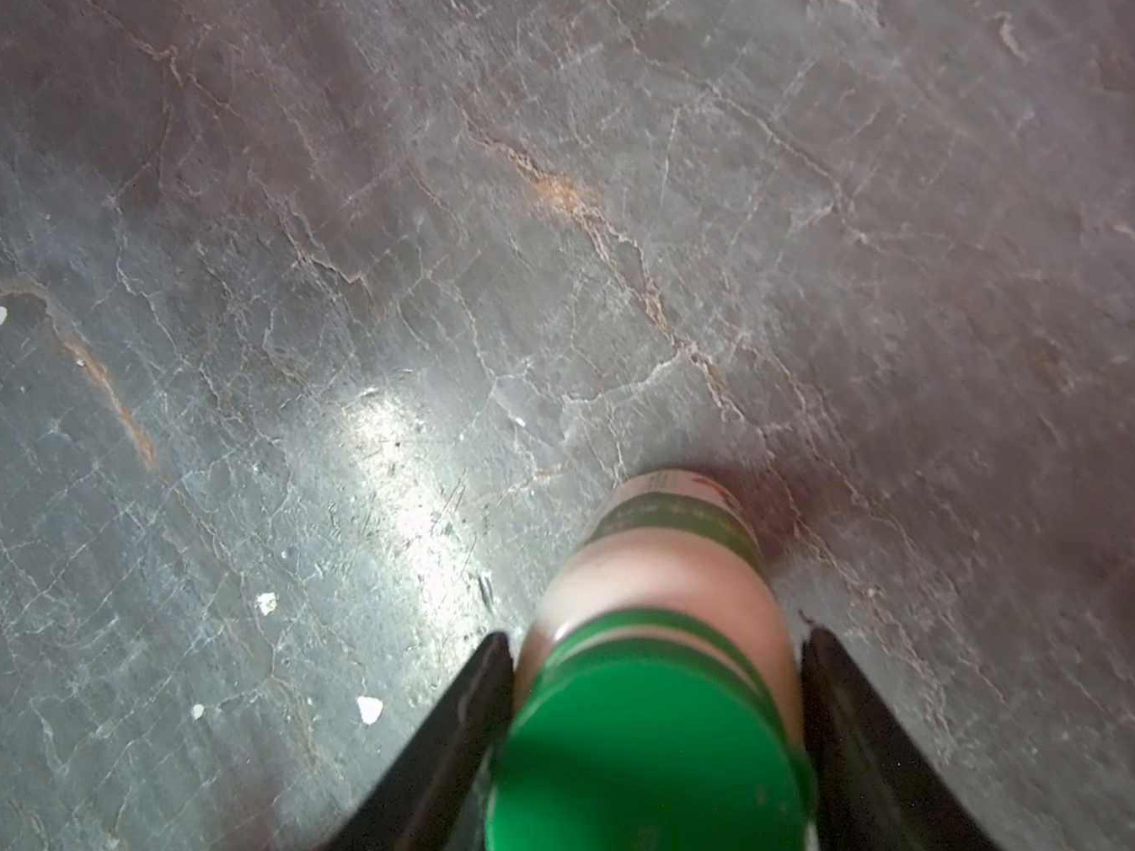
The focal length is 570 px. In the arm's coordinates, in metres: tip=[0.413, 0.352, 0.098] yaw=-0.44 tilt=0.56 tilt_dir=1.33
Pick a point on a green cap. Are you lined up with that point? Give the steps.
Green cap: at (645, 757)
Going straight down, the gripper lands at: (642, 670)
Error right in the image ≈ 0.003 m
Error up in the image ≈ 0.000 m
Image right, in the arm's axes = (cos(yaw), sin(yaw)) = (cos(-0.44), sin(-0.44)) = (0.905, -0.426)
Image up, in the arm's axes = (-sin(yaw), cos(yaw)) = (0.426, 0.905)
Move = error right * image right + error up * image up = 0.003 * (0.905, -0.426) + 0.000 * (0.426, 0.905) = (0.003, -0.001) m
New position = tip + move = (0.413, 0.352) + (0.003, -0.001) = (0.416, 0.351) m
Length of the move = sqrt(0.003^2 + (-0.001)^2) = 0.003 m
Lined up (within 0.02 m)? 0.003 < 0.02, so yes
